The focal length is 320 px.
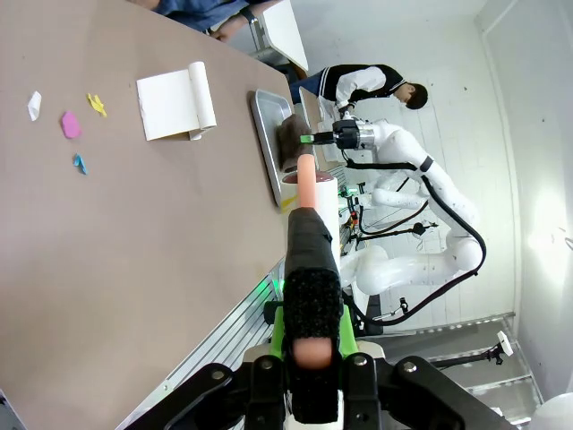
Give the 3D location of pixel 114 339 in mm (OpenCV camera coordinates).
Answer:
(-214, 148, 345)

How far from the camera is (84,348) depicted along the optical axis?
301mm

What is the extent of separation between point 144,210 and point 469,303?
13.996 ft

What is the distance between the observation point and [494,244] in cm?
340.0

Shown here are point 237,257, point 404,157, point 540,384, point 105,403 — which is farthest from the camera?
point 540,384

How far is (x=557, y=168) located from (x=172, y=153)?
10.087 feet

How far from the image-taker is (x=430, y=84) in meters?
3.23

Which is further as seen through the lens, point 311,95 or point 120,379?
point 311,95

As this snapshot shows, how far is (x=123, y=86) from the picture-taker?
1.371 ft

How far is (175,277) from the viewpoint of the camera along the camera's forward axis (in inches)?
18.89

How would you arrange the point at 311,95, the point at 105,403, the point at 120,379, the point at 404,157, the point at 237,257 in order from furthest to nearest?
the point at 311,95 → the point at 404,157 → the point at 237,257 → the point at 120,379 → the point at 105,403

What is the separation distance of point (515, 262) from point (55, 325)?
14.376 ft

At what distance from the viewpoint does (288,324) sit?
0.337 ft

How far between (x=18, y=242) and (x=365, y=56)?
12.626 ft

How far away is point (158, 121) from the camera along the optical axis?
46.1 cm

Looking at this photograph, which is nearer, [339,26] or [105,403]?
[105,403]

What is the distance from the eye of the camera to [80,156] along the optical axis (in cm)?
33.9

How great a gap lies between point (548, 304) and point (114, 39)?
3.84 meters

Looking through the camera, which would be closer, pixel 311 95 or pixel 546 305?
pixel 311 95

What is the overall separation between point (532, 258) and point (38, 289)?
13.201 feet

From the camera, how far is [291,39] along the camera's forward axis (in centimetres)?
142.6

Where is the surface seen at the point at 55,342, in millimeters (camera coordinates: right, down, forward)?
(-247, 131, 267)

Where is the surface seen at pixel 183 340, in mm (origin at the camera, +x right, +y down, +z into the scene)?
(-161, 188, 467)
